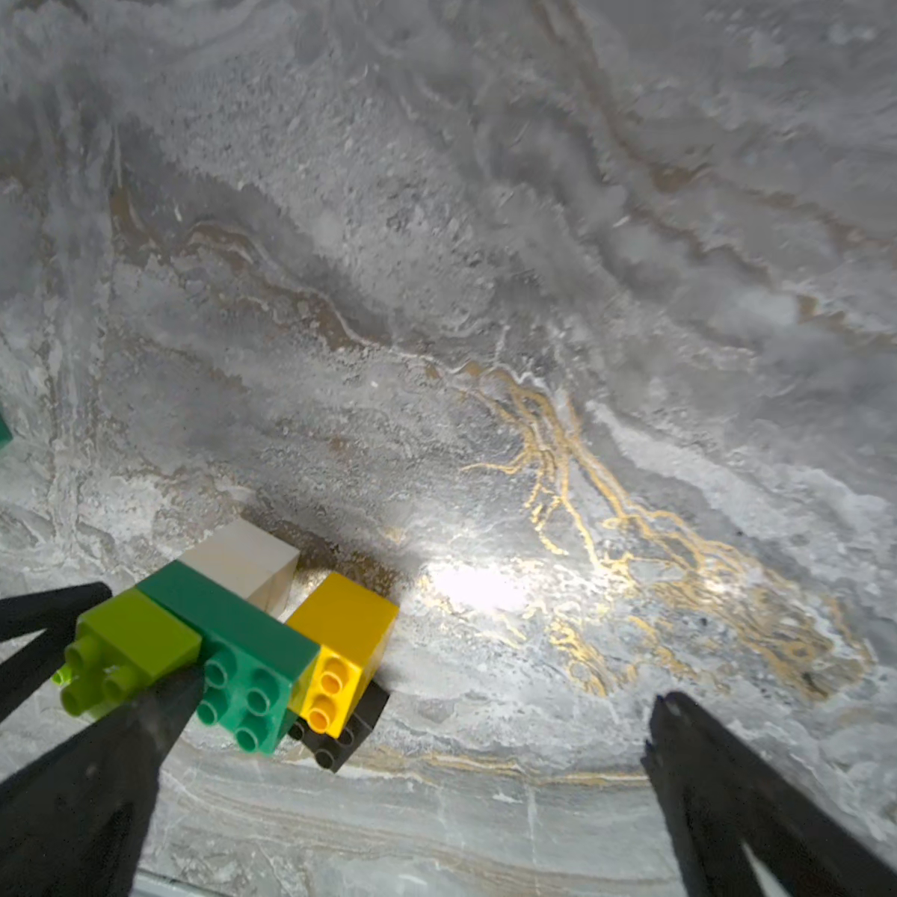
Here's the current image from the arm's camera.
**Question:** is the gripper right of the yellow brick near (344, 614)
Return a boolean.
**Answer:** true

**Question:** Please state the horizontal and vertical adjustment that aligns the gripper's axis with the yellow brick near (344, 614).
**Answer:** 1.1 inches to the left / 2.0 inches down

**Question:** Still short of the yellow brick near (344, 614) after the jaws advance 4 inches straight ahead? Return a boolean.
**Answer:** false

